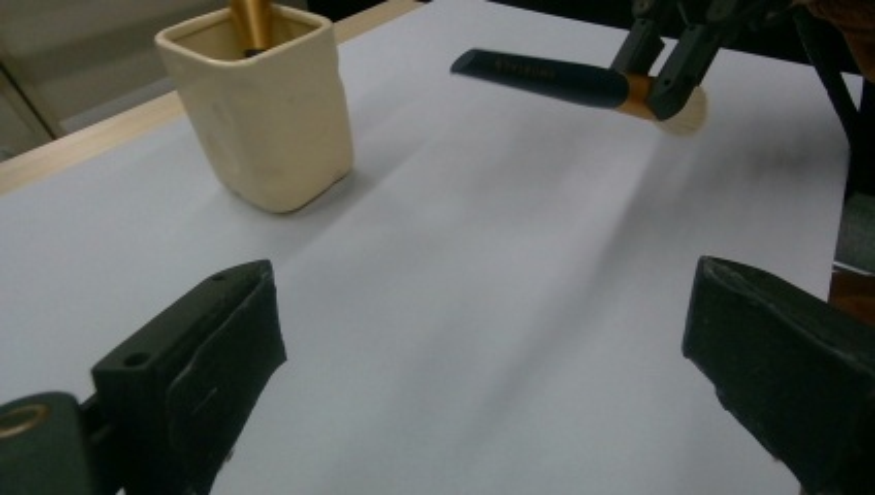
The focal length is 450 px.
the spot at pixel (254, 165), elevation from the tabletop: 45 mm
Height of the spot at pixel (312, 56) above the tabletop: 97 mm
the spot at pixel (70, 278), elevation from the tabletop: 0 mm
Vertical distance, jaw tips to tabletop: 118 mm
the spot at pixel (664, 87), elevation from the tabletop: 106 mm
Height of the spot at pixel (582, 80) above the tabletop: 122 mm
